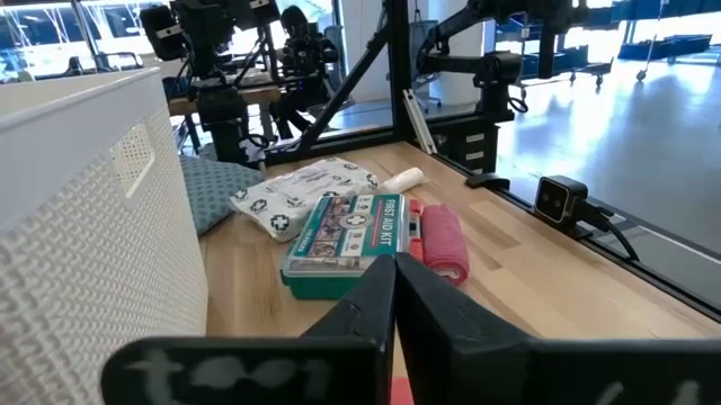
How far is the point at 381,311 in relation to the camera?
69 mm

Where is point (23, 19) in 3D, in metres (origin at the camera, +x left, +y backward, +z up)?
(2.765, -2.945, 1.519)

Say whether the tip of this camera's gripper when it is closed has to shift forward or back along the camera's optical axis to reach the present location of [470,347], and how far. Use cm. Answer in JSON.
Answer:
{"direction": "back", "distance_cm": 5.4}

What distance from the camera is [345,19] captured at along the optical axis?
3561 mm

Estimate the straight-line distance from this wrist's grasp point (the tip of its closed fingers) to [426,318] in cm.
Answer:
3.9

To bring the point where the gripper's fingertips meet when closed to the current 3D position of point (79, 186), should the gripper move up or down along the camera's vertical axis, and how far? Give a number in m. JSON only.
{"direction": "up", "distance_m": 0.026}

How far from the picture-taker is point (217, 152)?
0.701 m

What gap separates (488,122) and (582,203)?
0.532 meters

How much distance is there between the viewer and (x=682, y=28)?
4.167 m

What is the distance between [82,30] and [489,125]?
3.620 metres

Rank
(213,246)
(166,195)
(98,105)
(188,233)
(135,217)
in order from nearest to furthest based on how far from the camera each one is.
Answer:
(98,105) → (135,217) → (166,195) → (188,233) → (213,246)

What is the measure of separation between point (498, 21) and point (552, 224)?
0.613 metres

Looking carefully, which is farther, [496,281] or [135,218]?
[496,281]

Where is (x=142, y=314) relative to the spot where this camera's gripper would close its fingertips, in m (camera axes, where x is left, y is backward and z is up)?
(0.118, -0.066, -0.034)

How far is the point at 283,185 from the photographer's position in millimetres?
517

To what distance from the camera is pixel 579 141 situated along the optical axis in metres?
3.210

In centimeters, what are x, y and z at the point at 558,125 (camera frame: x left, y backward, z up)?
(-195.6, -364.0, 81.4)

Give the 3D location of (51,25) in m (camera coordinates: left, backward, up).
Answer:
(2.598, -3.006, 1.508)

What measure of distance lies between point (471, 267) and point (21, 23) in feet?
13.655

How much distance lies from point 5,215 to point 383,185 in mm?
490

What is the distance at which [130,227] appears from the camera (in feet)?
0.574

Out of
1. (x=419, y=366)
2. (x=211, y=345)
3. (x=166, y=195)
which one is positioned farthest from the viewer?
(x=166, y=195)

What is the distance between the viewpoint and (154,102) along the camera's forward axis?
0.234 metres

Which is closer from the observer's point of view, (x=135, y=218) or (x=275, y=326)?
(x=135, y=218)

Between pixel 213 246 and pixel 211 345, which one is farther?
pixel 213 246

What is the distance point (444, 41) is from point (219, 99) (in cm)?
70.6

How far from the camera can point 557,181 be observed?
419 mm
